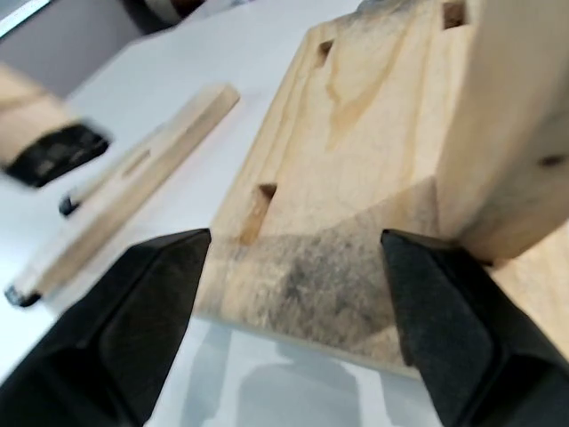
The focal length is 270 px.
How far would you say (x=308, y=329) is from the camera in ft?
0.307

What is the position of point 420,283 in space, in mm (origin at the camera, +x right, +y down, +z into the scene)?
(34, 15, 70)

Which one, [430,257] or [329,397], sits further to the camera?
[329,397]

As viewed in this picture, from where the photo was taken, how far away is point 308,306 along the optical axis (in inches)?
3.79

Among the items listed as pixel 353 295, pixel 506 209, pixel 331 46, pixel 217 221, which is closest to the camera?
pixel 506 209

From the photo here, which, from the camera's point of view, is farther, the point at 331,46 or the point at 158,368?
the point at 331,46

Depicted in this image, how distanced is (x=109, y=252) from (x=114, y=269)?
0.599ft

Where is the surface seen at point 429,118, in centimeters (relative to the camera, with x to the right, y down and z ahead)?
(6.2, -4.8, 11.9)

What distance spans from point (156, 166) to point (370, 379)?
0.229m

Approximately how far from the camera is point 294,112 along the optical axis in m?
0.163

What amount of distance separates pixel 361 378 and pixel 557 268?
73 mm

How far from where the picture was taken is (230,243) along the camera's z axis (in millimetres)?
125

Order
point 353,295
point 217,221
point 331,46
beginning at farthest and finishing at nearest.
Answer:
point 331,46 > point 217,221 > point 353,295

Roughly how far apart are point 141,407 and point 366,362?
62 mm

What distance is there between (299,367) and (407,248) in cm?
7.1

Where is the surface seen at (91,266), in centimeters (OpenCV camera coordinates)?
(-15.7, 3.1, 21.5)

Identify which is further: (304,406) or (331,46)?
(331,46)

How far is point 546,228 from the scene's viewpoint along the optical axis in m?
0.064

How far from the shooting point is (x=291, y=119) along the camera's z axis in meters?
0.160

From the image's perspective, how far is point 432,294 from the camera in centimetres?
6.5

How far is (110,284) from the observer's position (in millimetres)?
61

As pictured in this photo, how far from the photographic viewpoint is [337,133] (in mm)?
137

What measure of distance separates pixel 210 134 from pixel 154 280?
0.737 ft
